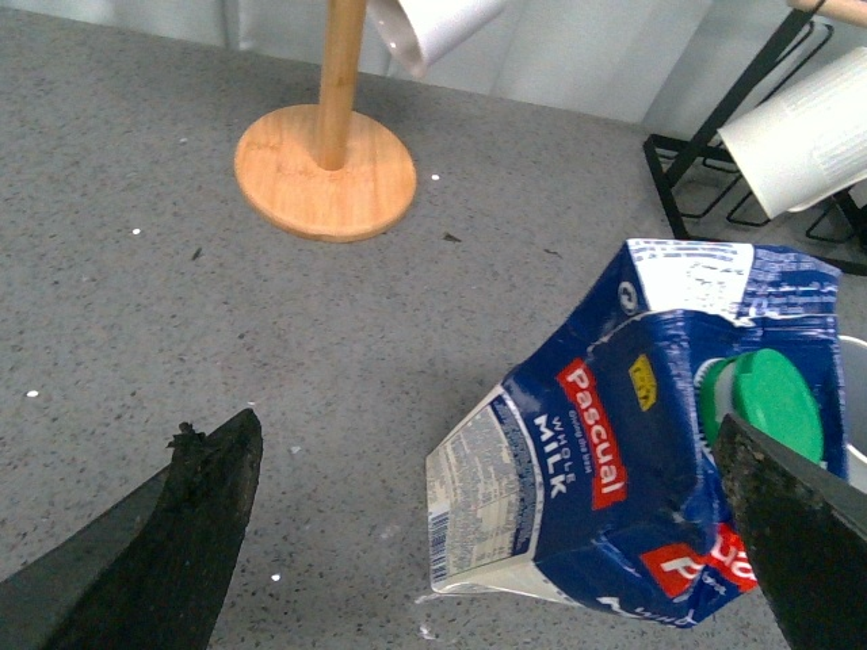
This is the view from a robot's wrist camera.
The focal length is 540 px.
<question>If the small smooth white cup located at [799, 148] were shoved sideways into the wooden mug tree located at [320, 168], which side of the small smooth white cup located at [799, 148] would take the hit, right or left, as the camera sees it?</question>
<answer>Left.</answer>
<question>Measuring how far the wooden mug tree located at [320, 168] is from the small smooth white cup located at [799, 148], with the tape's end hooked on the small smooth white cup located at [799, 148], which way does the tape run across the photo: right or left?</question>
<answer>Left.</answer>
